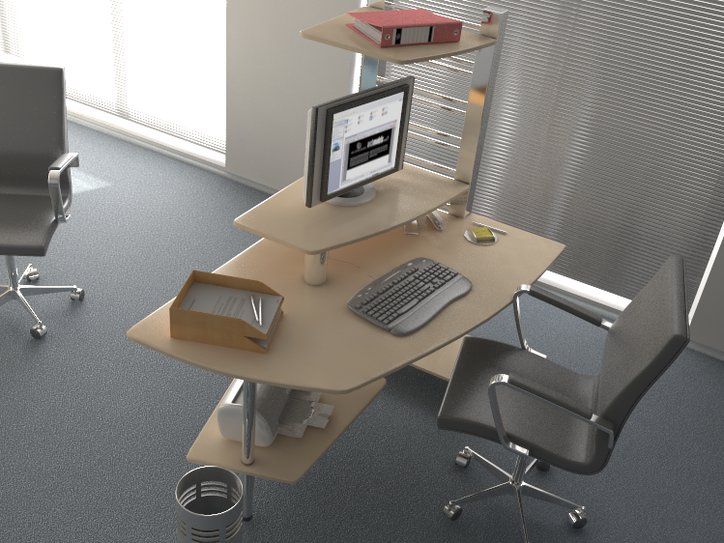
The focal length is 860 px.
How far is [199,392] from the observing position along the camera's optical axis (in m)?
3.56

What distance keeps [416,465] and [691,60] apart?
6.85ft

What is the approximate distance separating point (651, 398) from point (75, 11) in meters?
4.10

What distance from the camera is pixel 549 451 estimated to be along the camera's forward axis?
2722mm

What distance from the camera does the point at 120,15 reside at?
17.1 ft

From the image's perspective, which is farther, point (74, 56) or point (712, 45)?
point (74, 56)

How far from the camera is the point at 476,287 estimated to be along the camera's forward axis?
3.09 m

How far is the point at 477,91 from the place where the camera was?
10.7 feet

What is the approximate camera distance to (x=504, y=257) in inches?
129

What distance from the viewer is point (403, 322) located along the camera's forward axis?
2.83 m

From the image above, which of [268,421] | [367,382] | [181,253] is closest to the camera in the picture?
[367,382]

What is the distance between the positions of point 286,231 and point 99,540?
4.04 feet

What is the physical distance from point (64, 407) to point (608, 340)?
2113 millimetres

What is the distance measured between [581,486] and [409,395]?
31.6 inches

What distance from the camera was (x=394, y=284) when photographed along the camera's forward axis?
3013mm

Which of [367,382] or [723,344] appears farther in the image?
[723,344]

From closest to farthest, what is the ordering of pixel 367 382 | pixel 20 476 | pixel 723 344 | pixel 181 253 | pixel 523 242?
pixel 367 382
pixel 20 476
pixel 523 242
pixel 723 344
pixel 181 253

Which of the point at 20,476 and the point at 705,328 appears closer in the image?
the point at 20,476

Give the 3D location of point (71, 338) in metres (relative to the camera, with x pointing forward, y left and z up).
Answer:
(3.78, 1.29, -0.30)

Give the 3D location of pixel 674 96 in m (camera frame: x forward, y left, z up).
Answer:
(3.81, -1.38, 0.77)

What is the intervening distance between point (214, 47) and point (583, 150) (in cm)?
220

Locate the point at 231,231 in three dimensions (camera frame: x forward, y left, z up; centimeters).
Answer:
(470, 71, 22)

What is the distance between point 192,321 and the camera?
8.61ft
